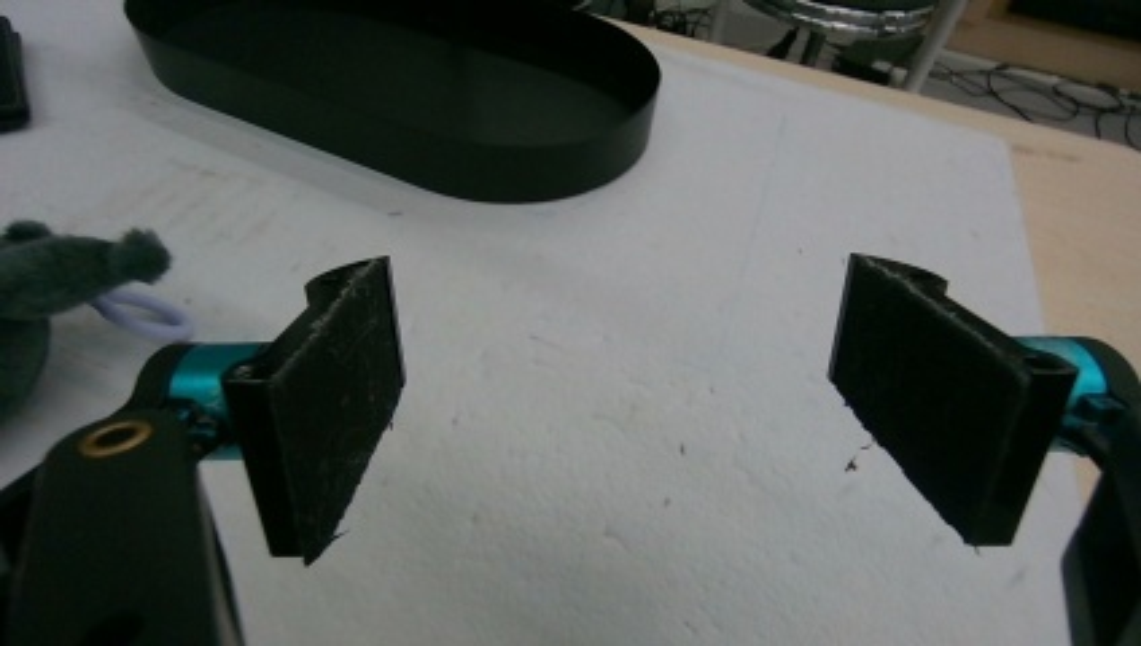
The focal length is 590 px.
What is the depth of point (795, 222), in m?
0.269
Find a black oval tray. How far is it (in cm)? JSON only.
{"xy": [480, 98], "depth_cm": 32.2}
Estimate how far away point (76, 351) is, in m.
0.192
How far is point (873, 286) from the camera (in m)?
0.098
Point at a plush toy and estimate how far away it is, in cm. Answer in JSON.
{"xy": [65, 273], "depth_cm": 15.7}
